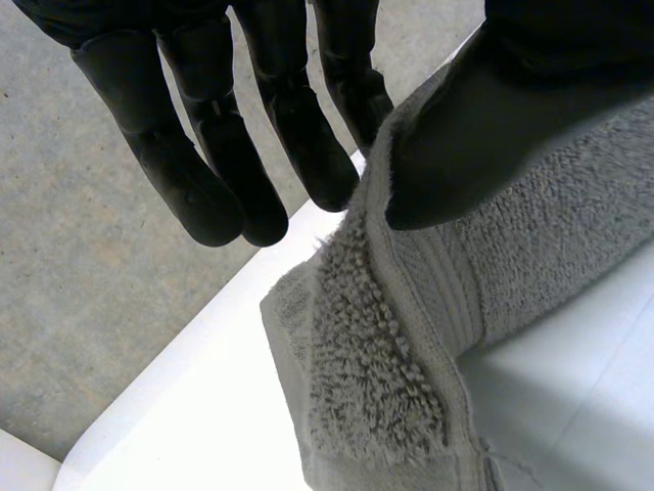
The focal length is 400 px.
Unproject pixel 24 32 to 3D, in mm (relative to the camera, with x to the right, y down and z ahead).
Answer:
(-382, -272, 501)

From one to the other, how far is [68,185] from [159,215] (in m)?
0.120

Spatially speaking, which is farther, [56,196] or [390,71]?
[390,71]

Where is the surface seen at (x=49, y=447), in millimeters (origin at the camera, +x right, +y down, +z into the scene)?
(-388, 277, 554)

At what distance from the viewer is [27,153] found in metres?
0.514

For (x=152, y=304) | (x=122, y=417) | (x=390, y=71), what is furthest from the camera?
(x=390, y=71)

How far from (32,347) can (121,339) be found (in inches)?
4.24

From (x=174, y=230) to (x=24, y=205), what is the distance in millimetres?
187

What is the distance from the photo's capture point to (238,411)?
0.335 m

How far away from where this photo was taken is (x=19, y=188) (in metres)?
0.515

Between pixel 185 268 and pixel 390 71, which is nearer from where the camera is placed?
pixel 185 268

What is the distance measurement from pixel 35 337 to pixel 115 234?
171 millimetres

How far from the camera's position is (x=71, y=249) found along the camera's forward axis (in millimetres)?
544

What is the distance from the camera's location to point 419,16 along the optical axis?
0.728 m

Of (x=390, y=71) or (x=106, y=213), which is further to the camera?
(x=390, y=71)

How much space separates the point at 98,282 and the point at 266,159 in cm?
30.6

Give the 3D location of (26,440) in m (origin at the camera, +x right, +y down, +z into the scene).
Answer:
(-0.411, 0.261, 0.542)

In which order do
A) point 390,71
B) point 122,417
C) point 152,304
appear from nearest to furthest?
point 122,417 < point 152,304 < point 390,71

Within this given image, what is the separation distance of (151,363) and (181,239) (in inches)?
7.46

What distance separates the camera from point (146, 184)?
57.4 cm

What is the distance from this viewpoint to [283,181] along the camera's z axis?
65.6cm

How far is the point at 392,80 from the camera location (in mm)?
719

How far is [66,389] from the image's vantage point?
55.8 centimetres
